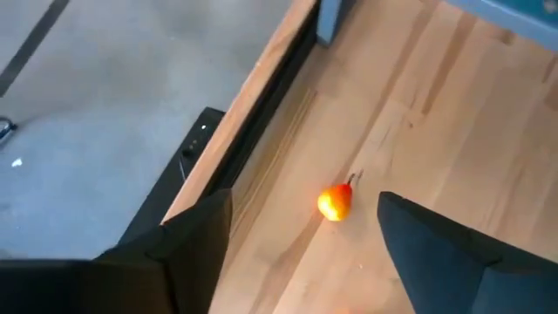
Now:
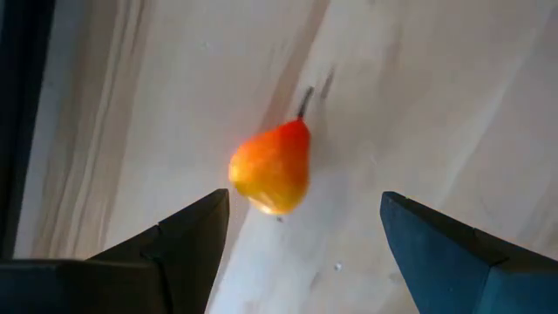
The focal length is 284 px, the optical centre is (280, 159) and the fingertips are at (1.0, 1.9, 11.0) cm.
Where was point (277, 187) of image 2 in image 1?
[337, 207]
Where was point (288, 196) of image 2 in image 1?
[341, 212]
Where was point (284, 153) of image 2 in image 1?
[342, 194]
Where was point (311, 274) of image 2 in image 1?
[346, 267]
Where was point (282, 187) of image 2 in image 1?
[339, 208]
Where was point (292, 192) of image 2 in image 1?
[343, 210]
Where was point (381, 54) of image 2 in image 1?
[385, 164]
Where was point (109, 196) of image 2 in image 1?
[260, 206]
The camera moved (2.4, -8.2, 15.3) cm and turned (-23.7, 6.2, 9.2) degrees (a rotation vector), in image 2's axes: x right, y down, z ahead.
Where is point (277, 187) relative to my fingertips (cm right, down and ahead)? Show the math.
Same point in image 1: (337, 207)
Lens distortion: small
With the camera's turn undone = (337, 207) rotated by (23.7, -6.2, -9.2) degrees = (304, 81)
Disparity in y = 81 - 187 = -106 px
Pixels from centre = 81 - 159 = -78 px
Depth = (focal length × move down - pixels from centre × move ahead) / disparity = (284 × (-8.2) - (-78) × 15.3) / (-106) = (-2328.8 - (-1193.4)) / (-106) = -1135.4 / (-106) = 10.7 cm
Right of the camera = (x - centre x) × depth / focal length = (277 - 280) × 10.7 / 284 = -0.1 cm
Down from the camera = (y - centre y) × depth / focal length = (187 - 159) × 10.7 / 284 = 1.1 cm
Offset = (right, down, depth) - fingertips = (-0.1, 1.1, 10.7) - (1.0, 1.9, 11.0) = (-1.1, -0.8, -0.3) cm
If I closed now, would that point be between the fingertips? yes
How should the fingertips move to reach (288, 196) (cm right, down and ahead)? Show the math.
Same point in image 1: (341, 212)
Lens distortion: small
With the camera's turn undone = (341, 212) rotated by (23.7, -6.2, -9.2) degrees = (308, 85)
Disparity in y = 85 - 196 = -111 px
Pixels from centre = 85 - 159 = -74 px
Depth = (focal length × move down - pixels from centre × move ahead) / disparity = (284 × (-8.2) - (-74) × 15.3) / (-111) = (-2328.8 - (-1132.2)) / (-111) = -1196.6 / (-111) = 10.8 cm
Right of the camera = (x - centre x) × depth / focal length = (288 - 280) × 10.8 / 284 = 0.3 cm
Down from the camera = (y - centre y) × depth / focal length = (196 - 159) × 10.8 / 284 = 1.4 cm
Offset = (right, down, depth) - fingertips = (0.3, 1.4, 10.8) - (1.0, 1.9, 11.0) = (-0.7, -0.5, -0.2) cm
If I closed now, would that point be between the fingertips? yes
